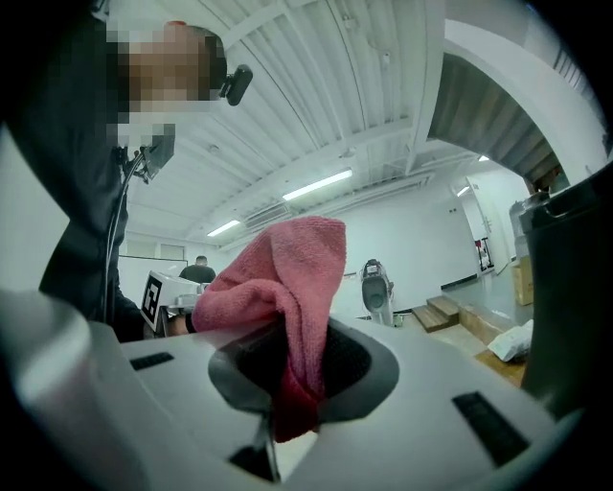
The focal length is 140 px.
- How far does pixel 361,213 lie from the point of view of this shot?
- About 10.6 feet.
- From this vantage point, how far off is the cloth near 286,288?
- About 0.3 feet.
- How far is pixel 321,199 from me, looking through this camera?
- About 11.5 feet.
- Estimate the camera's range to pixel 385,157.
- About 7.4 feet.
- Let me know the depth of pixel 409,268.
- About 8.7 feet.
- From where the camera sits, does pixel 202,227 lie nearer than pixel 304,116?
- No.
